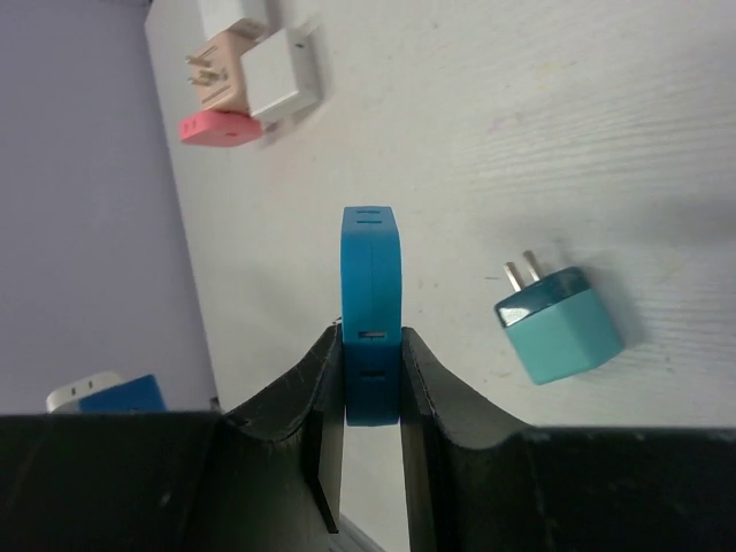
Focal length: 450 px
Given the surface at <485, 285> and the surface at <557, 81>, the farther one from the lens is the surface at <485, 285>.
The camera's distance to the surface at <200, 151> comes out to 647 millimeters.
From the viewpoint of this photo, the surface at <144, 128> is 803 millimeters away.
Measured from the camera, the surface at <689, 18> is 162 millimeters away.
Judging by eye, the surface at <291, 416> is 76 millimeters from the camera.
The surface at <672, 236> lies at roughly 180 millimeters from the camera.
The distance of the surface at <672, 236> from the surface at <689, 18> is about 79 millimeters.
